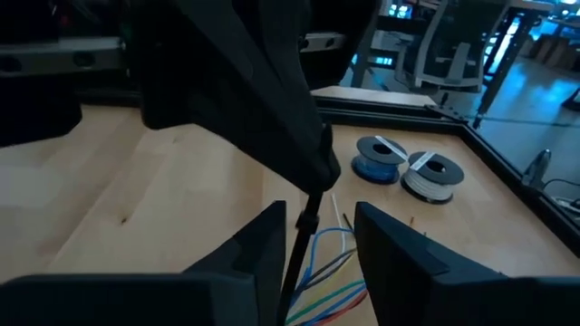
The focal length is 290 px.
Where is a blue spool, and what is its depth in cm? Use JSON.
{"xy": [375, 164], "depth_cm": 37.5}
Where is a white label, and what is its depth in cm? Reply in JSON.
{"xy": [381, 139], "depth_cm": 40.7}
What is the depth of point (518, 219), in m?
0.36
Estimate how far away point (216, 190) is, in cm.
33.2
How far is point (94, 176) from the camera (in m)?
0.33
